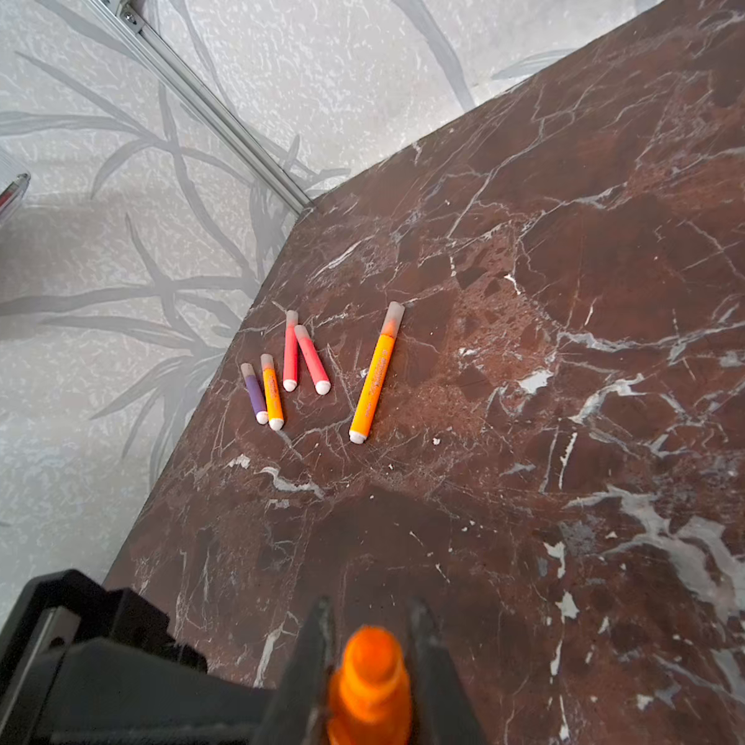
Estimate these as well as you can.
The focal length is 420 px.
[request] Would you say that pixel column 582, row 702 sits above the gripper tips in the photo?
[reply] no
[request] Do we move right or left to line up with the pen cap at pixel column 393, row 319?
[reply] right
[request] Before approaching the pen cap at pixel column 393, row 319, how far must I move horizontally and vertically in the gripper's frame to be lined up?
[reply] right: 0.033 m; down: 0.047 m
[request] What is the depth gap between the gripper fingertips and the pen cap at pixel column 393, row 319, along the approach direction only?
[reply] 0.317 m
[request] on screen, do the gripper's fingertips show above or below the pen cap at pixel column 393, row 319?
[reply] below
